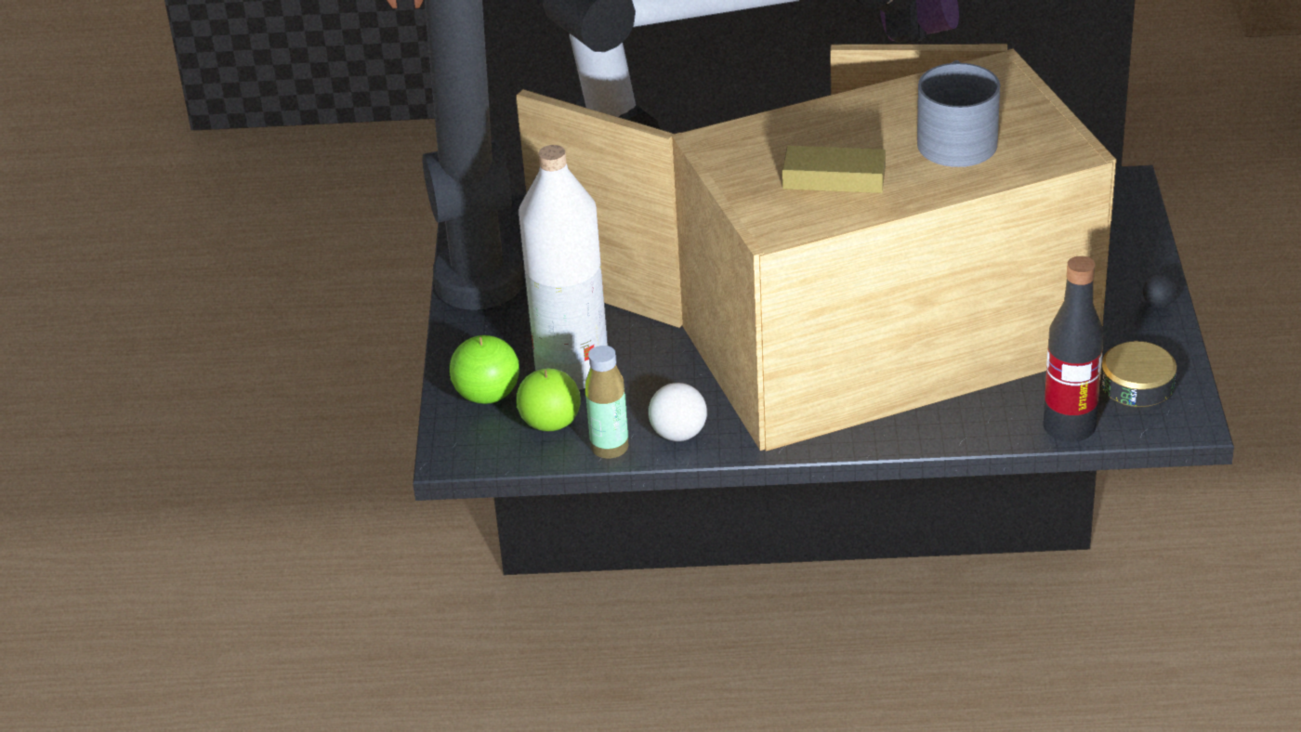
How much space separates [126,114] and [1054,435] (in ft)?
9.40

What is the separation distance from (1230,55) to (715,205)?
2.66 meters

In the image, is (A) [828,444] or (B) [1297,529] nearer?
(A) [828,444]

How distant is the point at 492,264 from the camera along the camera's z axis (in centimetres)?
307.3

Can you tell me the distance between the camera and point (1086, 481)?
3.94m

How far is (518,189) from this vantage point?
3572 mm

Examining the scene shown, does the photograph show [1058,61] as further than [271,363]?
No

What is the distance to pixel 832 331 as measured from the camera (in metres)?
2.78

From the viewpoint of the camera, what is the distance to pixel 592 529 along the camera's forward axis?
4.00 metres

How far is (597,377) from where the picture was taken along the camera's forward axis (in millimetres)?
2790

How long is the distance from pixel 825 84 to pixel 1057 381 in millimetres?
815

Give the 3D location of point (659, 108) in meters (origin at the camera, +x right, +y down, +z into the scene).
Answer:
(0.012, -0.360, 3.486)

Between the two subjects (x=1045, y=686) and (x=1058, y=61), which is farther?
(x=1045, y=686)

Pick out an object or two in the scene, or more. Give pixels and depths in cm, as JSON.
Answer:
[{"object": "mug", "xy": [958, 114], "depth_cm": 274.1}, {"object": "bottle", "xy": [562, 268], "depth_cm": 283.9}]

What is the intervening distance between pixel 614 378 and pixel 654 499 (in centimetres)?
117.9

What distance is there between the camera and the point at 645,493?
12.952 ft

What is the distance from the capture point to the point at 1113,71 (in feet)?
11.33

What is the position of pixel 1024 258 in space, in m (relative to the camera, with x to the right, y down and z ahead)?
(0.422, -0.121, 2.816)
